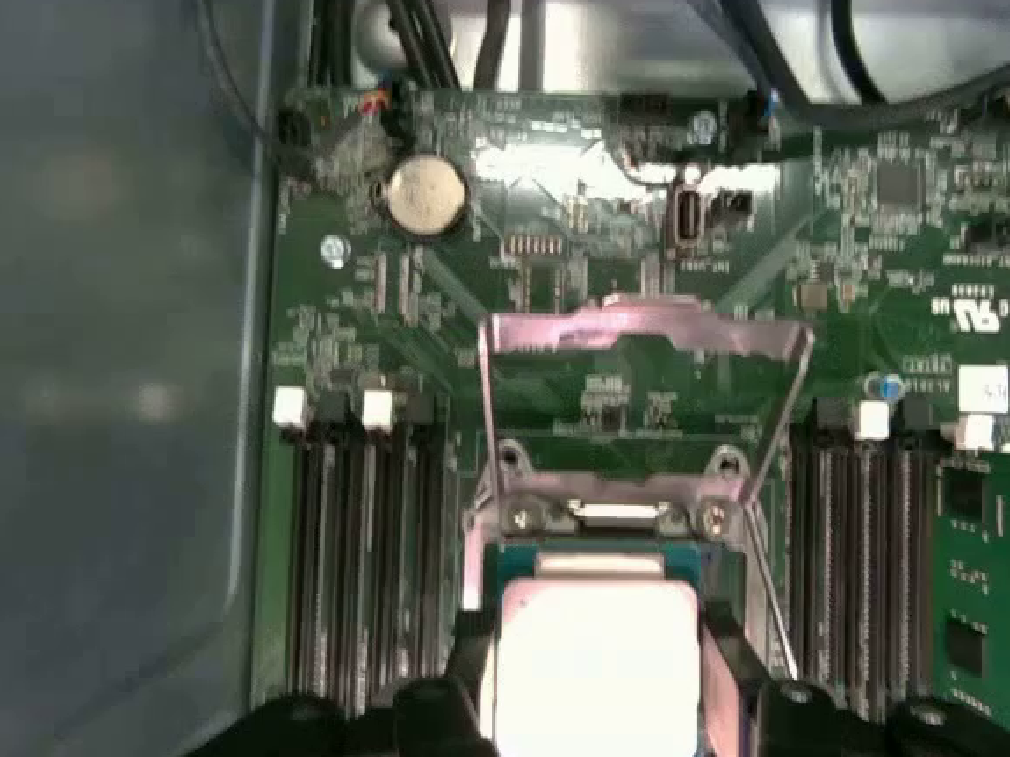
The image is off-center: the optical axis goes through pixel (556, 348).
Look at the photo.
- Identify the coin battery and give its position relative to the camera as x, y, z in centimetres, using the axes x right, y forward, z up.
= [-3.7, 19.7, 4.4]
- Where would the green card be in the camera's coordinate system (x right, y forward, z up)? Give x, y, z in centimetres.
= [9.5, 15.3, -5.8]
